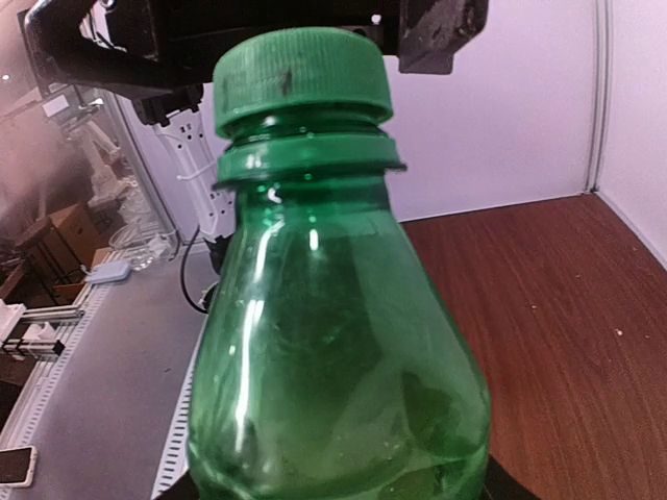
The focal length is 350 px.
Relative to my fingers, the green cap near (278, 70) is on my left.
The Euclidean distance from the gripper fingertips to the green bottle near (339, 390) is 2 inches.
